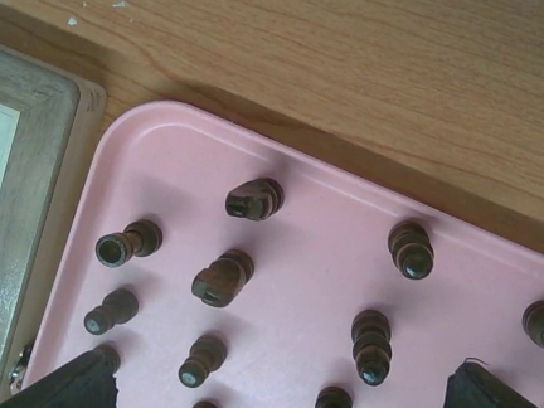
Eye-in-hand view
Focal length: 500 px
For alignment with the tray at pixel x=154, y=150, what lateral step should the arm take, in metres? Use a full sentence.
Compared with the fingertips, the tray at pixel x=154, y=150 sits off to the side by 0.059 metres to the left.
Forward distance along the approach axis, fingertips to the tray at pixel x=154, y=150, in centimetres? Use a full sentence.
Along the gripper's pointing direction, the tray at pixel x=154, y=150 lies ahead of the fingertips by 13.6 centimetres.
